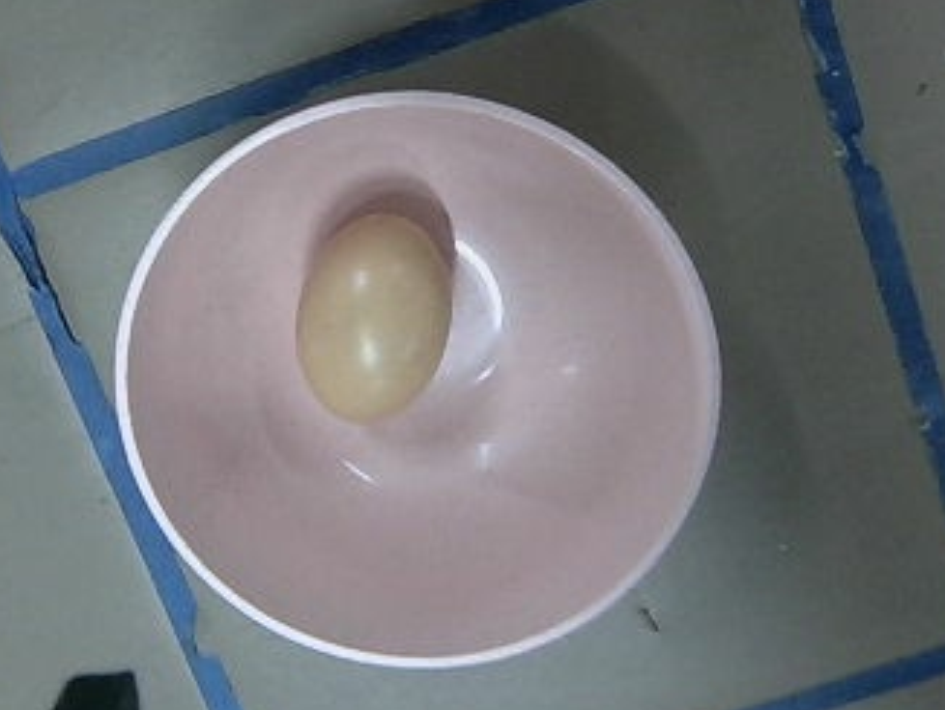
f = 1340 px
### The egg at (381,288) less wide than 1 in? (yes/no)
No

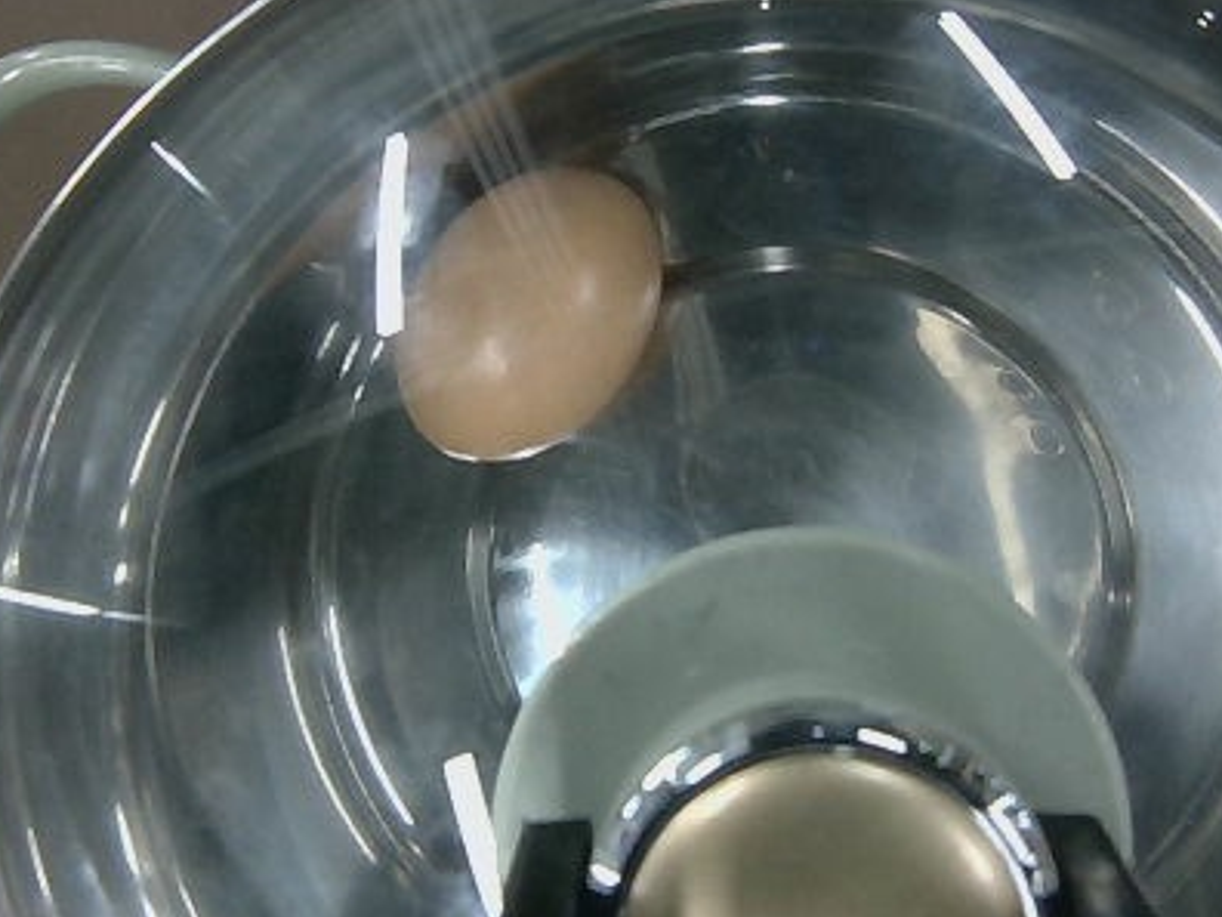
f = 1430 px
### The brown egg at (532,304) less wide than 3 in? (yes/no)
Yes

